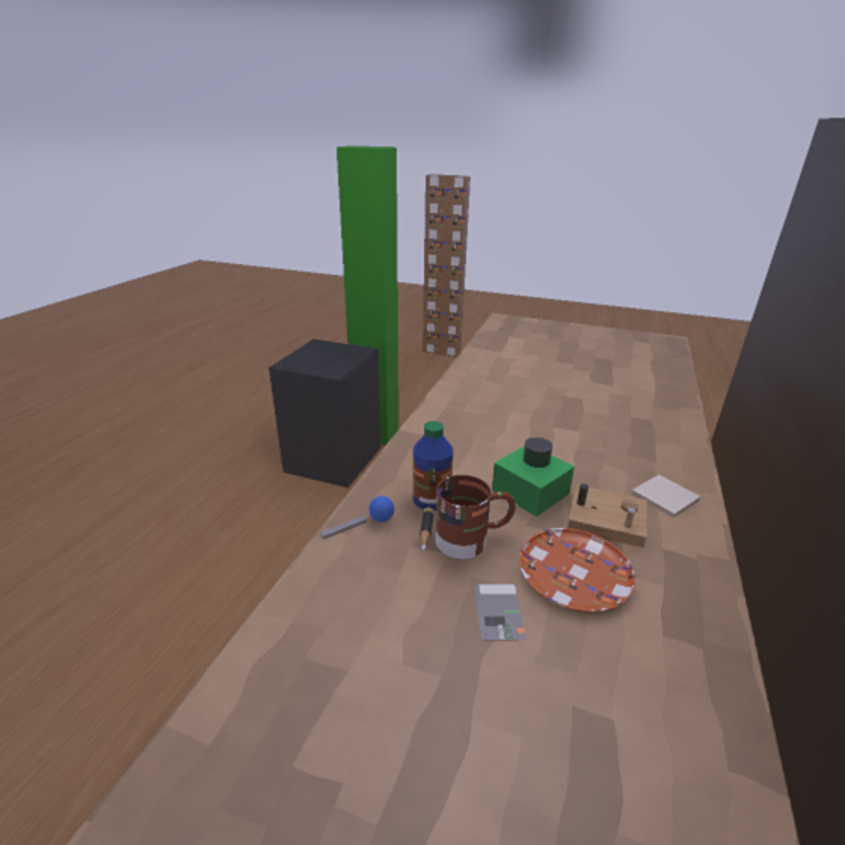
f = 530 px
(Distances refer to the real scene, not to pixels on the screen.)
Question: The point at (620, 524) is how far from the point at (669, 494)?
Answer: 14.4cm

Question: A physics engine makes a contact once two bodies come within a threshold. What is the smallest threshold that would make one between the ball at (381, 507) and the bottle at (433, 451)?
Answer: 4.3cm

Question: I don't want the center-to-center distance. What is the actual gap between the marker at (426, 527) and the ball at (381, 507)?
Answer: 4.4cm

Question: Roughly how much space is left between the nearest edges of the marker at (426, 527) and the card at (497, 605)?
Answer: 8.8cm

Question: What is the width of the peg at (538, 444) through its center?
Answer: 4.5cm

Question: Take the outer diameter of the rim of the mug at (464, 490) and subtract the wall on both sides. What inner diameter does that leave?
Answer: 7.2cm

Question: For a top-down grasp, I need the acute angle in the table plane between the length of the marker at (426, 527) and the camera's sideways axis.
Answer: 84°

